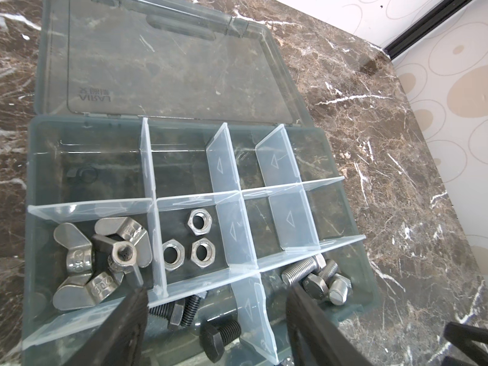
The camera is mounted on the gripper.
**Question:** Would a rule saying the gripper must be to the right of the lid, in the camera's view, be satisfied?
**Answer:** yes

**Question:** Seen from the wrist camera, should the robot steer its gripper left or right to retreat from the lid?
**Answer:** right

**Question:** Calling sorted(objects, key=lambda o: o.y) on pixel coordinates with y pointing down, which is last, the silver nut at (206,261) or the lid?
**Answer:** the silver nut

